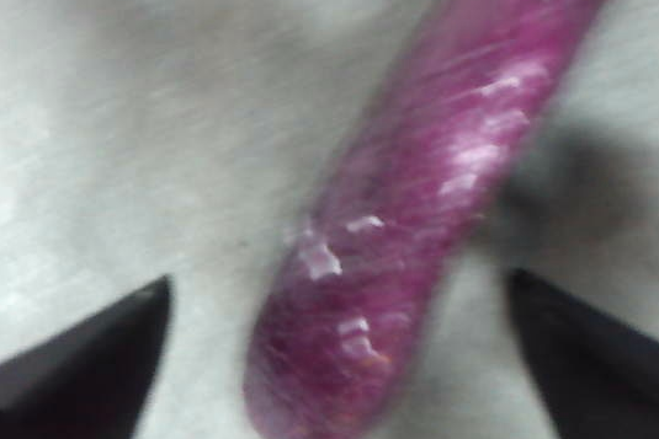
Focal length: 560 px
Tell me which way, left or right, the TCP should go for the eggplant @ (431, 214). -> right
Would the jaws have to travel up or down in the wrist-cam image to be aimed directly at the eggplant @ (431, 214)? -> up
